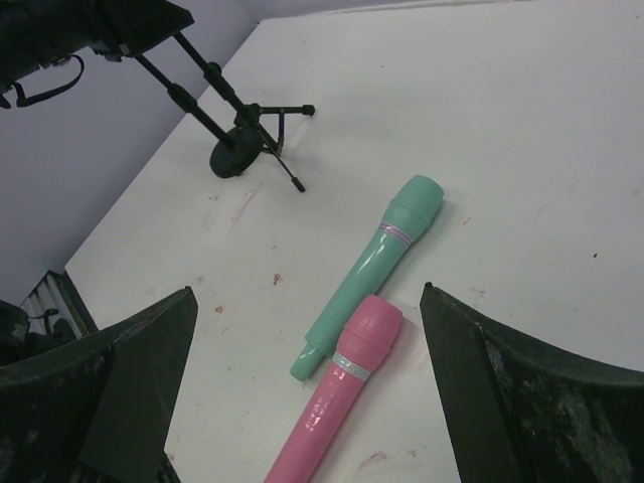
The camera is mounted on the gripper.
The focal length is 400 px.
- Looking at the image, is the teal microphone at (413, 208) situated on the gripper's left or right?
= right
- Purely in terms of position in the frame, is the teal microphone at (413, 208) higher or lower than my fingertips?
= higher
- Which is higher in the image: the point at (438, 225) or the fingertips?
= the point at (438, 225)
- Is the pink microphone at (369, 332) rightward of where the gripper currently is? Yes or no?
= yes
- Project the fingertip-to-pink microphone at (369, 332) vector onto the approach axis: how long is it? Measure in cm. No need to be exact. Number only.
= 8
